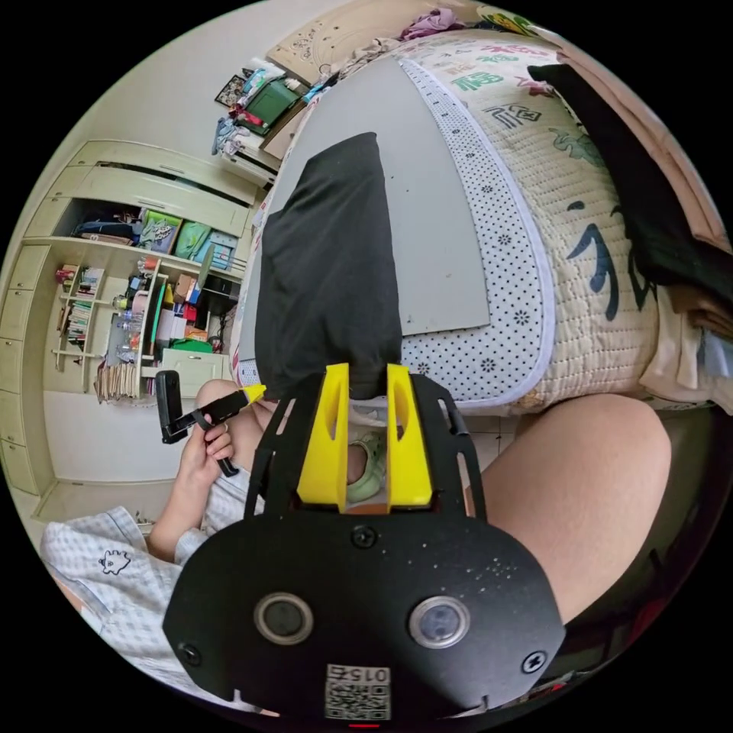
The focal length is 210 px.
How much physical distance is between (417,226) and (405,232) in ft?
0.04

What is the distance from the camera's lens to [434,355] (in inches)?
6.54

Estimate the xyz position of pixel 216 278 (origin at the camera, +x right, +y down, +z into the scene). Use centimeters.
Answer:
(-135.6, -83.6, 158.9)

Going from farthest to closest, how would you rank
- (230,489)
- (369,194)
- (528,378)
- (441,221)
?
(230,489) > (369,194) > (441,221) > (528,378)

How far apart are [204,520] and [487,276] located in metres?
0.55

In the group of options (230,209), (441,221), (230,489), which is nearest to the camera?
(441,221)

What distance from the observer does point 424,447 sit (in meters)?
0.07

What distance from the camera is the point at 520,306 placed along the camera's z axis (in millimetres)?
122

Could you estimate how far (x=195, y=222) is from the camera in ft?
4.59

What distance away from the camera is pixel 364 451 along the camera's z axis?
0.60m

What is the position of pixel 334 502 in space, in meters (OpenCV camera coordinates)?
(-0.009, 0.040, 0.057)

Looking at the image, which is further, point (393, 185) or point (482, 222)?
point (393, 185)

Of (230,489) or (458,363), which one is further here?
(230,489)

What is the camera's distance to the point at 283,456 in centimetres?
6.9

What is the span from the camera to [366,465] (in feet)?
1.86

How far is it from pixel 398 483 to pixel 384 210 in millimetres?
234

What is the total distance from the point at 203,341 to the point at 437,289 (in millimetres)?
2306

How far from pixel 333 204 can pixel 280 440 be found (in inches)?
10.76

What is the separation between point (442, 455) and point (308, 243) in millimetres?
268

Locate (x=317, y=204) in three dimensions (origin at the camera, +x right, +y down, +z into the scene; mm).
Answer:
(-64, -225, 238)

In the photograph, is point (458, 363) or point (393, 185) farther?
point (393, 185)

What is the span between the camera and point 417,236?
0.17 metres

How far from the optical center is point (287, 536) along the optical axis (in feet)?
0.14
